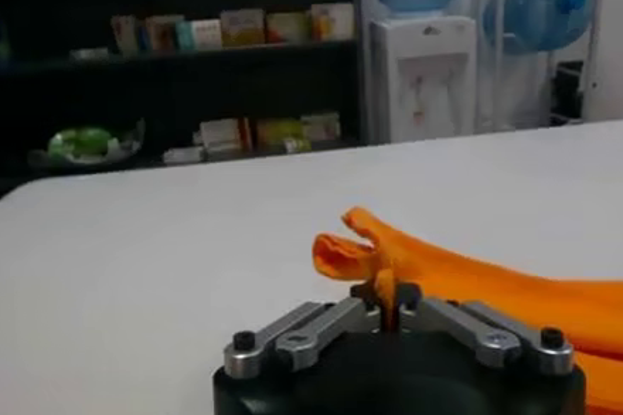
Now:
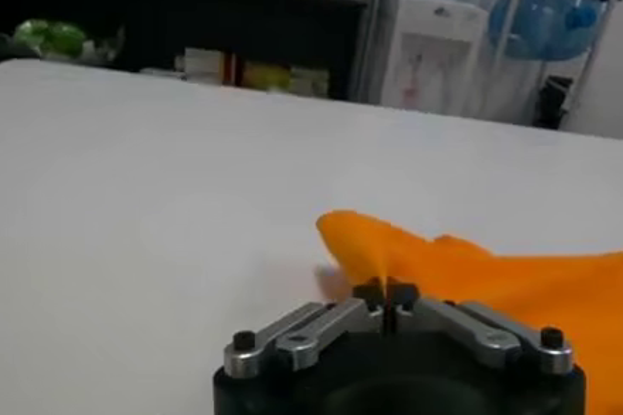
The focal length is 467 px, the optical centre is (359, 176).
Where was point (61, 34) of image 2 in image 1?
[88, 138]
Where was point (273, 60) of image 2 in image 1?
[284, 114]
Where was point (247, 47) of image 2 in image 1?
[257, 108]
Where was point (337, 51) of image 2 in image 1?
[342, 91]
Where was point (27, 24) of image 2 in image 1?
[58, 137]
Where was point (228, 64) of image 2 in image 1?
[242, 128]
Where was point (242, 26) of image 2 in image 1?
[248, 90]
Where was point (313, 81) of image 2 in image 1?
[325, 124]
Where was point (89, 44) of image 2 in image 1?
[114, 141]
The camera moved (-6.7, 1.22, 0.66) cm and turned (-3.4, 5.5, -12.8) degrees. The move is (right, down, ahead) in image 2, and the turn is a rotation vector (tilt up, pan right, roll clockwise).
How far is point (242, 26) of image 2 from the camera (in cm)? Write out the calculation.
Same point in image 1: (248, 90)
Lens distortion: small
Corrected for the turn = (248, 90) rotated by (3.4, -5.5, 12.8) degrees = (224, 30)
Disparity in x = 224 - 242 = -18 px
Pixels from centre = 224 - 359 = -135 px
Depth = (focal length * move right - pixels from centre * move ahead) / disparity = (467 * (-6.7) - (-135) * 0.66) / (-18) = (-3128.9 - (-89.1)) / (-18) = -3039.8 / (-18) = 168.9 cm
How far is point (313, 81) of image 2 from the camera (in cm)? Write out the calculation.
Same point in image 1: (325, 124)
Lens distortion: small
Corrected for the turn = (325, 124) rotated by (3.4, -5.5, 12.8) degrees = (295, 84)
Disparity in x = 295 - 313 = -18 px
Pixels from centre = 295 - 359 = -64 px
Depth = (focal length * move right - pixels from centre * move ahead) / disparity = (467 * (-6.7) - (-64) * 0.66) / (-18) = (-3128.9 - (-42.24)) / (-18) = -3086.66 / (-18) = 171.5 cm
